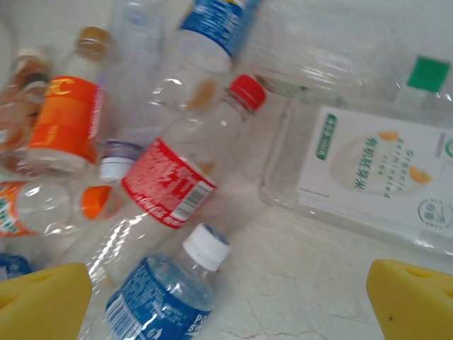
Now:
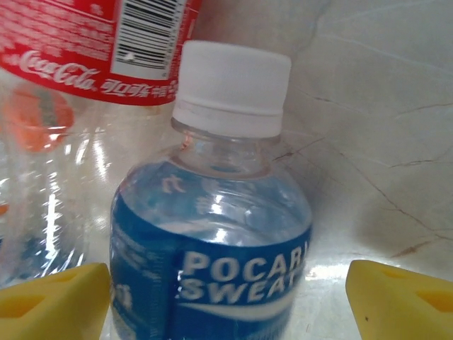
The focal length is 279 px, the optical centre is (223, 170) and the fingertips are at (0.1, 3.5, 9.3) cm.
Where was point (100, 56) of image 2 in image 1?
[170, 208]
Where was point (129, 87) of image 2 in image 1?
[172, 221]
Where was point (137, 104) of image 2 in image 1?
[171, 227]
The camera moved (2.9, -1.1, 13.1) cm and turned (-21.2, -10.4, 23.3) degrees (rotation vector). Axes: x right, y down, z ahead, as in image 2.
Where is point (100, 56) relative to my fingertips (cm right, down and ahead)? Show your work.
In image 1: (170, 208)
Lens distortion: small
Corrected for the turn = (170, 208) rotated by (21.2, 10.4, -23.3) degrees = (218, 114)
Shift in x = 218 - 100 = 118 px
Pixels from centre = 218 - 223 = -5 px
Depth = (focal length * move right - pixels from centre * move ahead) / shift = (279 * 2.9 - (-5) * 13.1) / 118 = (809.1 - (-65.5)) / 118 = 874.6 / 118 = 7.4 cm
Right of the camera = (x - centre x) * depth / focal length = (100 - 223) * 7.4 / 279 = -3.3 cm
Down from the camera = (y - centre y) * depth / focal length = (56 - 170) * 7.4 / 279 = -3.0 cm
Offset = (right, down, depth) - fingertips = (-3.3, -3.0, 7.4) - (0.1, 3.5, 9.3) = (-3.4, -6.5, -1.9) cm
If I closed now, would that point be between the fingertips? no
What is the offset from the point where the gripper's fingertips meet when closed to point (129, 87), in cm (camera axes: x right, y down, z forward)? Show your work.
In image 1: (172, 221)
Lens distortion: small
Corrected for the turn = (172, 221) rotated by (21.2, 10.4, -23.3) degrees = (226, 125)
Shift in x = 226 - 129 = 97 px
Pixels from centre = 226 - 223 = 3 px
Depth = (focal length * move right - pixels from centre * move ahead) / shift = (279 * 2.9 - 3 * 13.1) / 97 = (809.1 - 39.3) / 97 = 769.8 / 97 = 7.9 cm
Right of the camera = (x - centre x) * depth / focal length = (129 - 223) * 7.9 / 279 = -2.7 cm
Down from the camera = (y - centre y) * depth / focal length = (87 - 170) * 7.9 / 279 = -2.4 cm
Offset = (right, down, depth) - fingertips = (-2.7, -2.4, 7.9) - (0.1, 3.5, 9.3) = (-2.8, -5.9, -1.4) cm
If I closed now, would that point be between the fingertips? no
